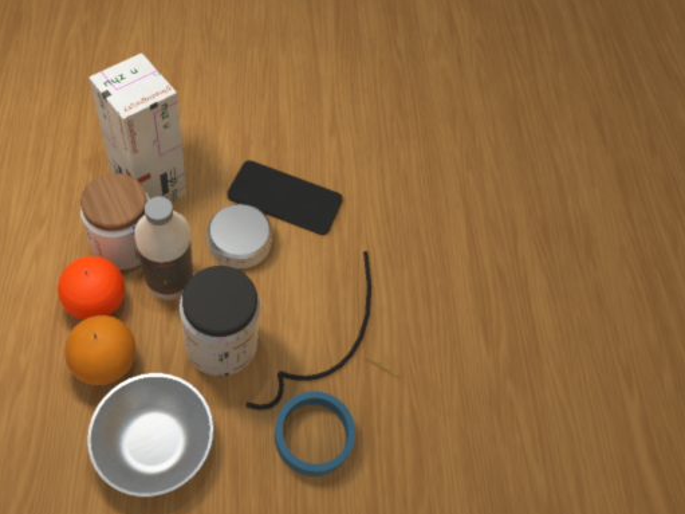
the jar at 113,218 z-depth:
84 cm
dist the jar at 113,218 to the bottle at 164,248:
8 cm
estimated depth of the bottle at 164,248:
81 cm
